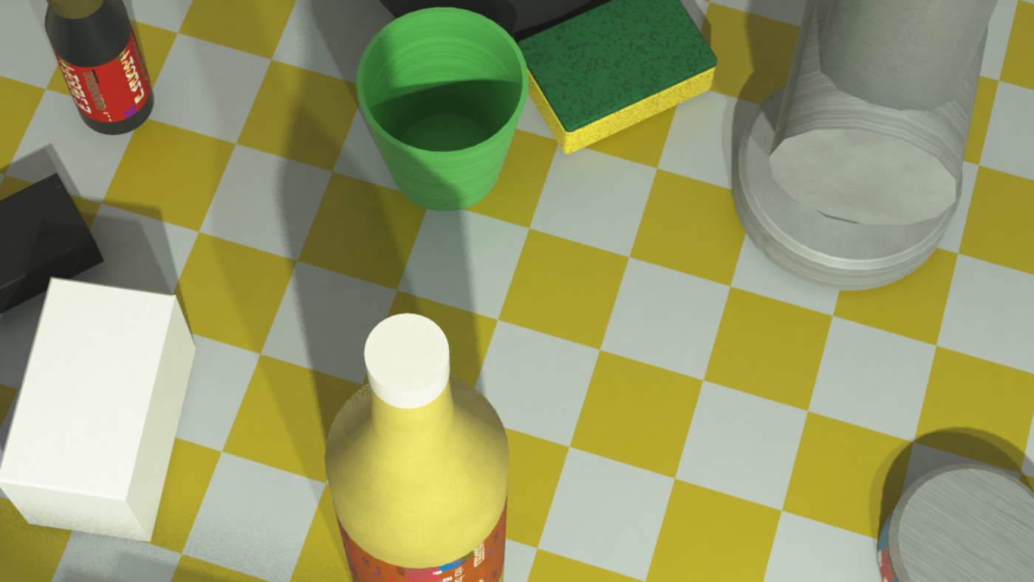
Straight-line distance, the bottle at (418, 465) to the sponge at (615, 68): 0.37 m.
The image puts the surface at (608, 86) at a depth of 1.01 m.
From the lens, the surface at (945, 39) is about 0.81 m away.
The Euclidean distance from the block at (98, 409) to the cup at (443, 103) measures 0.27 m.
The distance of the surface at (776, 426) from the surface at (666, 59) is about 0.21 m.
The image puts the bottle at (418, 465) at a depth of 0.71 m.
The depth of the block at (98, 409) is 0.88 m.
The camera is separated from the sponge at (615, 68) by 1.01 m.
